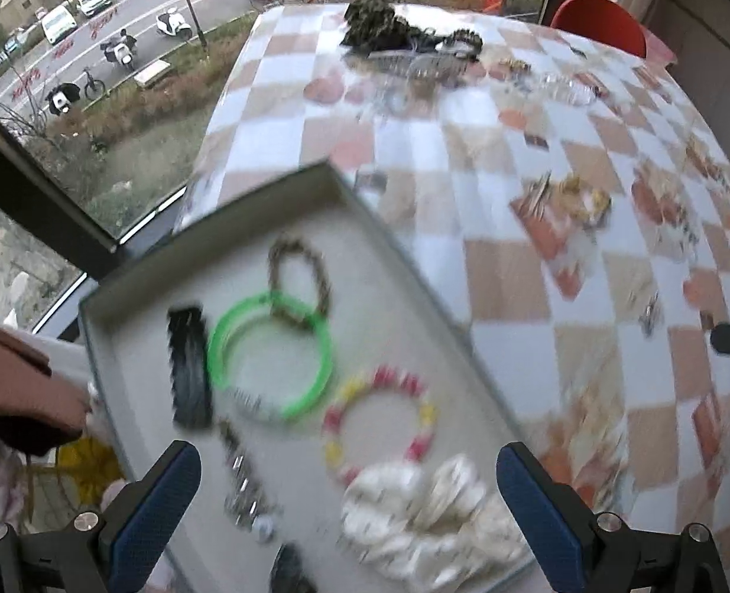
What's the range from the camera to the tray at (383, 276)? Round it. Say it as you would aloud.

twenty-five centimetres

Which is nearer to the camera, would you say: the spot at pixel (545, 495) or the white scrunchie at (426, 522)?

the spot at pixel (545, 495)

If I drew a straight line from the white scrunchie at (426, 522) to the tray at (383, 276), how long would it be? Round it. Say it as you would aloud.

sixteen centimetres

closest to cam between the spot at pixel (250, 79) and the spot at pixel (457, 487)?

the spot at pixel (457, 487)

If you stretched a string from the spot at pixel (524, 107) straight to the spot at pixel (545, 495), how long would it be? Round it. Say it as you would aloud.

thirty-nine centimetres

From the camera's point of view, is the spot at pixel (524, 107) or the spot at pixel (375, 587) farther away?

the spot at pixel (524, 107)

